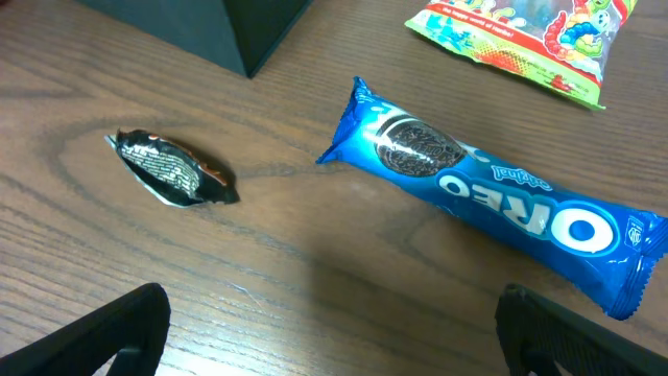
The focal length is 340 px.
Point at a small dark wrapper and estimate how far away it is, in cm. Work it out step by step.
Location: (177, 178)
Endpoints: (107, 141), (228, 203)
Size in pixels = sqrt((228 - 107)^2 + (203 - 141)^2) = 136 px
Actual size: about 8.1 cm
Depth = focal length * actual size / size in pixels = 340 * 8.1 / 136 = 20.2 cm
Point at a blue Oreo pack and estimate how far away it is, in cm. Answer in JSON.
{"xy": [597, 239], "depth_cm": 16.2}
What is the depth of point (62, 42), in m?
0.259
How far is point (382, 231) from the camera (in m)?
0.205
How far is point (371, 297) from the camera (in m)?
0.191
